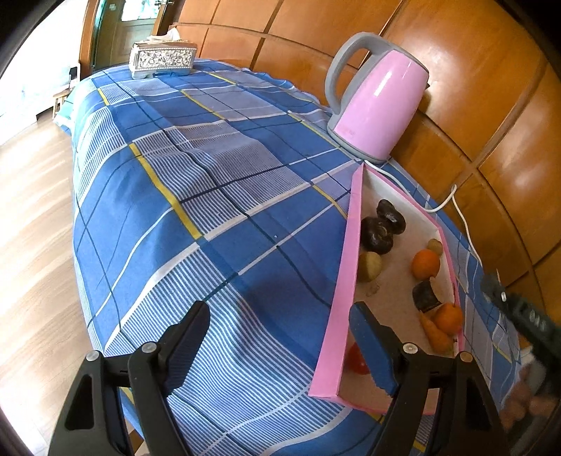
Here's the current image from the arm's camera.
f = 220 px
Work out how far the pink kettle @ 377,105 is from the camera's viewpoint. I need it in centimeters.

29.4

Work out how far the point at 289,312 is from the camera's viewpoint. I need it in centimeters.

15.4

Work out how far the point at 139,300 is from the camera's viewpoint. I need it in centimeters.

13.6

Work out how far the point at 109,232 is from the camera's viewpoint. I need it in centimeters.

16.0

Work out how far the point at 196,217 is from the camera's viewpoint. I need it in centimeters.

16.7

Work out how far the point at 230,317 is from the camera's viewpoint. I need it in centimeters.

13.7

